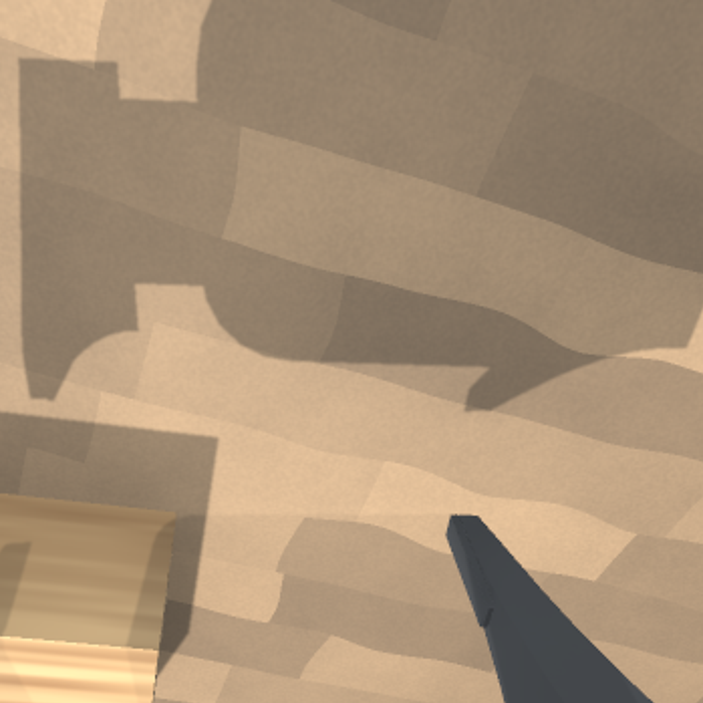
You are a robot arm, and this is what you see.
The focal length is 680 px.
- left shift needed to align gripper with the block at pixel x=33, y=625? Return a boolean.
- true
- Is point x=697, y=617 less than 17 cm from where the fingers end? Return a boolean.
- true
